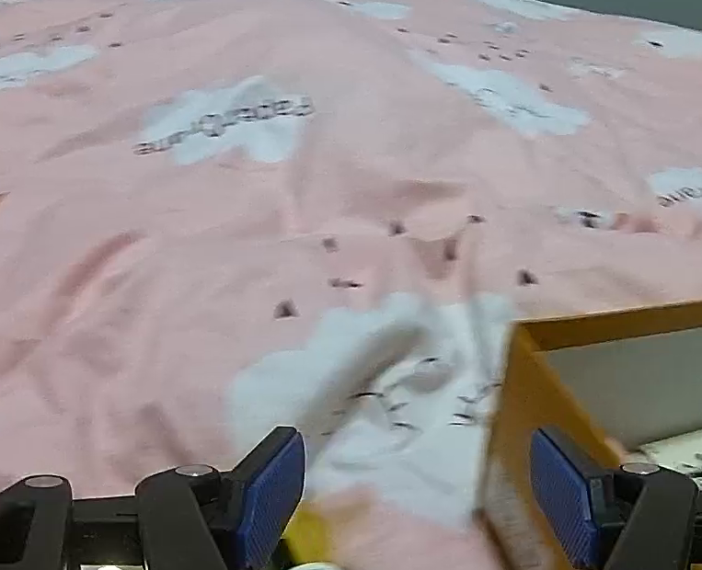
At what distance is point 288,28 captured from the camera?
71.2 cm

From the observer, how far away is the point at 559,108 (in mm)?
828

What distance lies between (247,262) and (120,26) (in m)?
0.514

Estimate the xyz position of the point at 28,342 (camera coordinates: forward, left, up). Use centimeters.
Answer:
(38.3, 19.6, -3.5)

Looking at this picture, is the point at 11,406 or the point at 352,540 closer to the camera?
the point at 352,540

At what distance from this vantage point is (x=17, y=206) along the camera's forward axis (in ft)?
1.675

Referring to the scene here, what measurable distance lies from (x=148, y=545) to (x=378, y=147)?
1.799ft

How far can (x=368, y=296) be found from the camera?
0.425m

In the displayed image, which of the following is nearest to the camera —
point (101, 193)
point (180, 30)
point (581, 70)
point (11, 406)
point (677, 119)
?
point (11, 406)

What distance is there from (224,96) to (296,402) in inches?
15.14

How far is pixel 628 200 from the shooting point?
0.659 meters

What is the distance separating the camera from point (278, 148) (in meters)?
0.617

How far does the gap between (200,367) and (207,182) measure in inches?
9.66

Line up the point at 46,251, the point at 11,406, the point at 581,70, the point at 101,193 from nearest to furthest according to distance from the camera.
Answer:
1. the point at 11,406
2. the point at 46,251
3. the point at 101,193
4. the point at 581,70

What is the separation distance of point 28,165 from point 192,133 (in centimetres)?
15.8

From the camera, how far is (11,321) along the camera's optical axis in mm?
392

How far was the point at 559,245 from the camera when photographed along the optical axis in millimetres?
455

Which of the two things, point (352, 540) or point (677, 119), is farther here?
point (677, 119)

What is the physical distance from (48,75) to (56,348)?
0.419 metres

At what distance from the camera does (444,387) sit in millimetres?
412

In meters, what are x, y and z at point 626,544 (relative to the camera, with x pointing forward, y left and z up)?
(0.079, -0.035, -0.034)

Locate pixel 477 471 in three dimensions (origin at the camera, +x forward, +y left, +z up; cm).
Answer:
(36.1, -6.7, -10.2)
